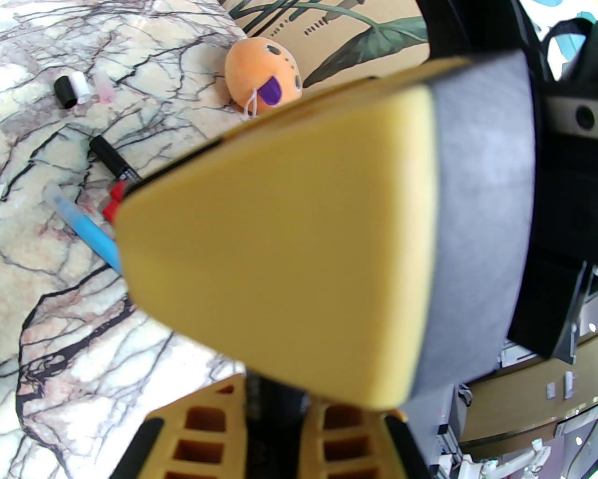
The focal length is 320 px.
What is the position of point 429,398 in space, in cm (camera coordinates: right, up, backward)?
(34.2, -36.6, -53.2)

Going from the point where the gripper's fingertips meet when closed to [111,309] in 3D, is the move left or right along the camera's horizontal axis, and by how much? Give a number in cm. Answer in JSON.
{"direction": "left", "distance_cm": 10.9}

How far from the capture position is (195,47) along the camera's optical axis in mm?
378

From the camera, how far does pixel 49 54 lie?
0.204 m

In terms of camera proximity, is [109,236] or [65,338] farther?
[109,236]

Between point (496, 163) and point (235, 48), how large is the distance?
1.293 ft

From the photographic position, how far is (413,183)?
0.072 ft

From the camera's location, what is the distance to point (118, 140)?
246 mm

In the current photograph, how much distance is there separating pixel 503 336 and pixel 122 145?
11.27 inches

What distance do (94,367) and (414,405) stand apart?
54.4 centimetres

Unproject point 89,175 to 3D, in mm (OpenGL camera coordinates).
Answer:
(-146, 44, -216)

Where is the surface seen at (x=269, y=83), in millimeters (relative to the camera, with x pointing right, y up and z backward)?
(-3, 169, -333)

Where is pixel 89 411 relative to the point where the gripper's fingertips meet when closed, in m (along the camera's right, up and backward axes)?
(-0.117, -0.076, -0.059)

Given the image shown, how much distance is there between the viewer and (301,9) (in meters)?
0.488

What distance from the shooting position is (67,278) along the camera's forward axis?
0.178m

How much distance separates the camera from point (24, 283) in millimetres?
152

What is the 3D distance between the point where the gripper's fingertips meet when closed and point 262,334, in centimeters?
7.0

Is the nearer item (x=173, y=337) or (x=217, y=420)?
(x=217, y=420)

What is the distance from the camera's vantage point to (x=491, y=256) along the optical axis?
2.8cm

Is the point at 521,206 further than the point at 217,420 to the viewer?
No

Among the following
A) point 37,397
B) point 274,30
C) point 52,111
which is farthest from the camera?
point 274,30

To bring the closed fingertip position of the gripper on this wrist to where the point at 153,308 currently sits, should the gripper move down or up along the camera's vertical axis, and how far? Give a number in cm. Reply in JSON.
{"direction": "up", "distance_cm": 3.6}

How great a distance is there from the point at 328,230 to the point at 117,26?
408 mm

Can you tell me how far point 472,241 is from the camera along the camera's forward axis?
26 mm

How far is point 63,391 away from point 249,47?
0.395m

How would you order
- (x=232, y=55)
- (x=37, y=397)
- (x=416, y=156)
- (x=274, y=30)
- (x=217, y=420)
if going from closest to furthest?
(x=416, y=156) < (x=217, y=420) < (x=37, y=397) < (x=232, y=55) < (x=274, y=30)
